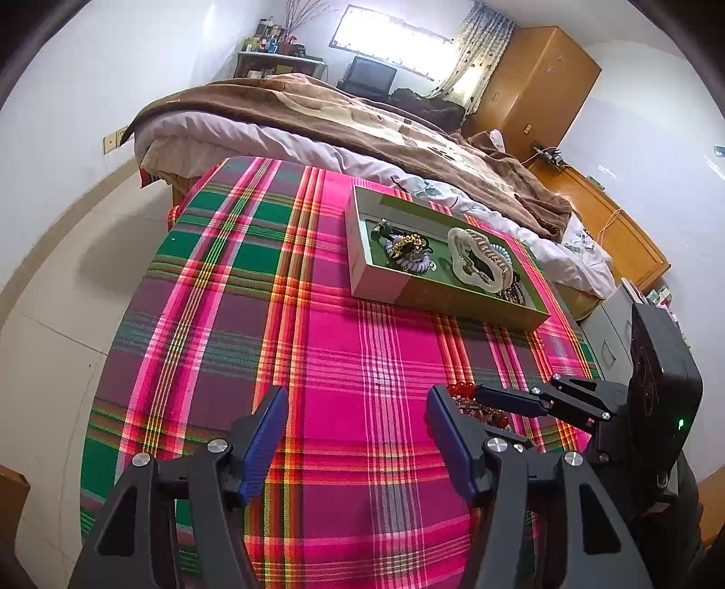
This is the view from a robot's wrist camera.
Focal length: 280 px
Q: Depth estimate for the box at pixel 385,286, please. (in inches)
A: 8.7 inches or so.
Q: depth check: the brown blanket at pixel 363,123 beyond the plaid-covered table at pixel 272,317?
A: yep
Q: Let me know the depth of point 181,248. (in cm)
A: About 19.7 centimetres from the camera.
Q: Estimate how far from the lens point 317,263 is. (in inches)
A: Around 9.6 inches.
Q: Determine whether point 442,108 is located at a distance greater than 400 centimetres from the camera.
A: nope
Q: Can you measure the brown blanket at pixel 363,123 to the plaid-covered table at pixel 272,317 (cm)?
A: About 101.2 centimetres apart.
